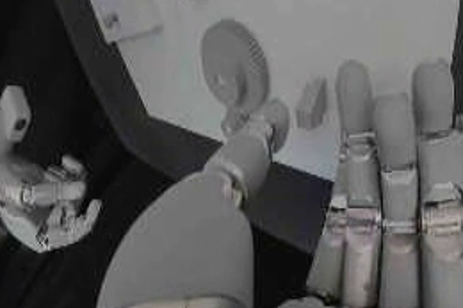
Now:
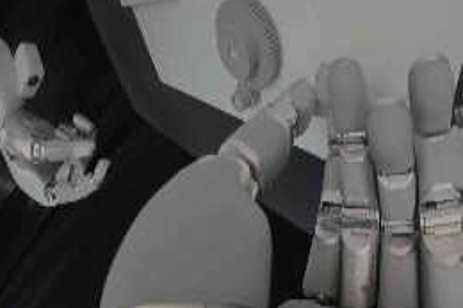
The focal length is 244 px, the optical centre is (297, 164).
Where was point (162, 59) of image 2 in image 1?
[149, 93]
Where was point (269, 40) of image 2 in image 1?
[256, 63]
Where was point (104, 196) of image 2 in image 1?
[96, 238]
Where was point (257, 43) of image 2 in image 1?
[243, 68]
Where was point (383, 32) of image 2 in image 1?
[370, 44]
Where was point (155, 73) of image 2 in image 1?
[143, 108]
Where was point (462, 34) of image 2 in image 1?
[448, 36]
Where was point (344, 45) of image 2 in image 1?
[331, 61]
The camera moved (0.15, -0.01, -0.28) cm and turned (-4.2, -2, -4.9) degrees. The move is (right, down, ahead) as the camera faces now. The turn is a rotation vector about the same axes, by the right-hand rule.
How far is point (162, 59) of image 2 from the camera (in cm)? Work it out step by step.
In image 1: (149, 93)
Lens distortion: too large to triangulate
Depth by eye ~ 29.1 cm
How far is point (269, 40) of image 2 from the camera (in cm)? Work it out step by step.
In image 1: (256, 63)
Lens distortion: too large to triangulate
Depth by eye ~ 15.3 cm
